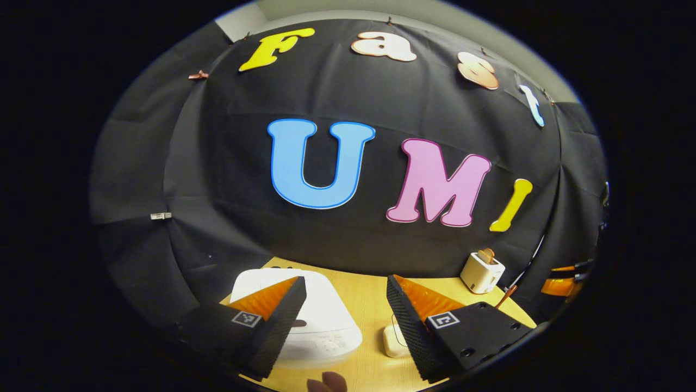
**Question:** Which one is less deep in the scene, pixel <466, 169> or pixel <277, 233>? Format: JSON
**Answer:** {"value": "pixel <466, 169>"}

**Question:** Guess how far pixel <218, 274> is from the lens. [centimeters] Format: JSON
**Answer:** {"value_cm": 61.8}

**Question:** camera to pixel <362, 281> distance pls
[centimeters] Format: JSON
**Answer:** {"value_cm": 66.6}

**Question:** If I drew a straight line from pixel <337, 122> to pixel <466, 169>, how long would it be, in centimeters? Format: JSON
**Answer:** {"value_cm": 45.4}

**Question:** How much distance lies between pixel <362, 281> and pixel <297, 264>, point to point, in centimeters? Format: JSON
**Answer:** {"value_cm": 30.3}

**Question:** Hey, which is nearer the camera, pixel <297, 264> or pixel <446, 245>? Format: JSON
**Answer:** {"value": "pixel <446, 245>"}

